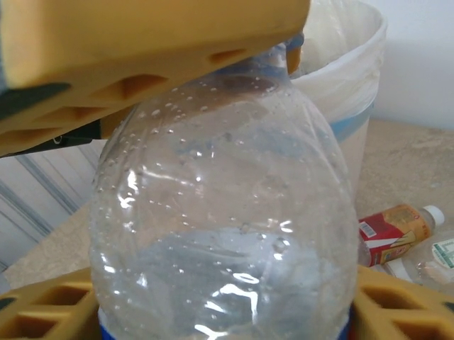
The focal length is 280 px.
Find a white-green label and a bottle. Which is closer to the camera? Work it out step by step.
White-green label: at (442, 249), depth: about 32.3 cm
Bottle: at (393, 230), depth: about 35.8 cm
Comparison: 32.3 < 35.8
Closer to the camera: white-green label
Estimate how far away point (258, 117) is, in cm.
8.4
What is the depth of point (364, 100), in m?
0.249
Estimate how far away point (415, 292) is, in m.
0.067
